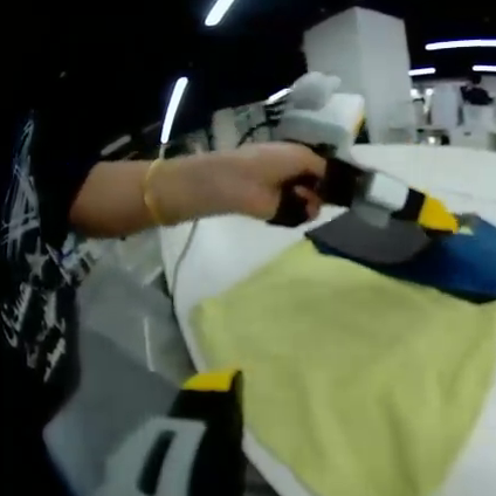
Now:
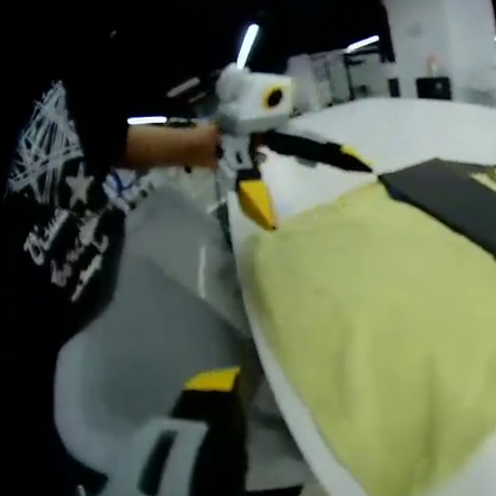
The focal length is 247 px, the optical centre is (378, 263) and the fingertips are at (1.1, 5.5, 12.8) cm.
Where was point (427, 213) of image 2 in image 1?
[356, 261]
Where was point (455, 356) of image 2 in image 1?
[407, 387]
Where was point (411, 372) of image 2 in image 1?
[369, 410]
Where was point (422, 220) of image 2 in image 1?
[353, 269]
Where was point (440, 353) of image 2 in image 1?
[392, 388]
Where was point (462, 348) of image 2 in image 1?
[412, 378]
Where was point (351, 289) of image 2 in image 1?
[296, 346]
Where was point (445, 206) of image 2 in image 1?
[372, 252]
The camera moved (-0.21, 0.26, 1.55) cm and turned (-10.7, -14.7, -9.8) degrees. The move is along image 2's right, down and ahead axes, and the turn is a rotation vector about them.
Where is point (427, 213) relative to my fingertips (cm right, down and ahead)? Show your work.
In image 1: (356, 261)
Lens distortion: small
Corrected for the turn = (356, 261) rotated by (10.7, 14.7, 9.8) degrees = (425, 216)
Shift in y = 216 - 213 = 3 px, too small to triangulate
Depth by eye ≈ 31.5 cm
Right of the camera ≈ 6.5 cm
Down from the camera ≈ -6.6 cm
Offset = (right, down, depth) - fingertips = (6.5, -6.6, 31.5) - (1.1, 5.5, 12.8) = (5.4, -12.1, 18.7) cm
If I closed now, would that point be between the fingertips? no
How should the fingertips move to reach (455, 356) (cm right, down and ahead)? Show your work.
In image 1: (407, 387)
Lens distortion: too large to triangulate
Depth by eye ≈ 17.3 cm
Right of the camera ≈ 5.9 cm
Down from the camera ≈ 7.1 cm
Offset = (right, down, depth) - fingertips = (5.9, 7.1, 17.3) - (1.1, 5.5, 12.8) = (4.8, 1.6, 4.5) cm
If I closed now, would that point be between the fingertips? no
